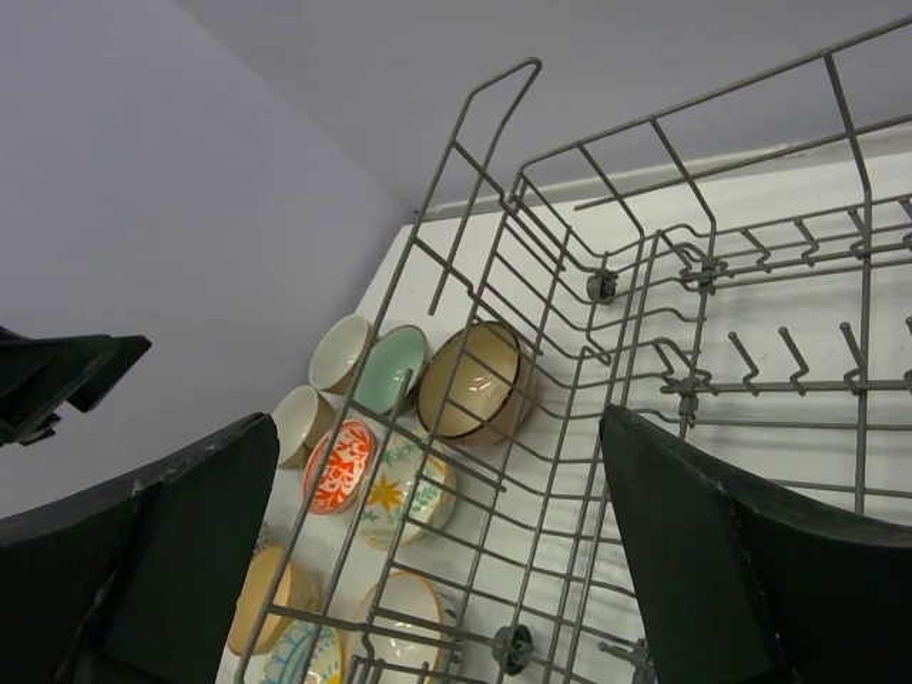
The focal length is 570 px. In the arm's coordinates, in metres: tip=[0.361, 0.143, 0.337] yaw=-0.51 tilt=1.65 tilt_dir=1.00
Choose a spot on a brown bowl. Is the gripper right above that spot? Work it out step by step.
Brown bowl: pixel (473, 392)
Going straight down, the gripper lands at: (776, 671)
Gap right in the image: about -0.188 m
Gap up in the image: about 0.290 m
Image right, in the arm's axes = (cos(yaw), sin(yaw)) = (cos(-0.51), sin(-0.51)) = (0.873, -0.488)
Image up, in the arm's axes = (-sin(yaw), cos(yaw)) = (0.488, 0.873)
Move = gap right * image right + gap up * image up = -0.188 * (0.873, -0.488) + 0.290 * (0.488, 0.873) = (-0.023, 0.345) m
New position = tip + move = (0.361, 0.143) + (-0.023, 0.345) = (0.338, 0.488) m
Distance to move = sqrt((-0.023)^2 + 0.345^2) = 0.346 m
Lined up (within 0.02 m)? 0.346 >= 0.02, so no
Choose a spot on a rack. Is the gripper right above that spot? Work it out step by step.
Rack: pixel (720, 299)
Going straight down, the gripper lands at: (776, 671)
Gap right in the image: about 0.060 m (as if seen from straight overhead; perspective puts the point's pixel left of the landing spot)
Gap up in the image: about 0.263 m
Image right, in the arm's axes = (cos(yaw), sin(yaw)) = (cos(-0.51), sin(-0.51)) = (0.873, -0.488)
Image up, in the arm's axes = (-sin(yaw), cos(yaw)) = (0.488, 0.873)
Move = gap right * image right + gap up * image up = 0.060 * (0.873, -0.488) + 0.263 * (0.488, 0.873) = (0.181, 0.200) m
New position = tip + move = (0.361, 0.143) + (0.181, 0.200) = (0.542, 0.343) m
Distance to move = sqrt(0.181^2 + 0.200^2) = 0.270 m
Lined up (within 0.02 m)? 0.270 >= 0.02, so no
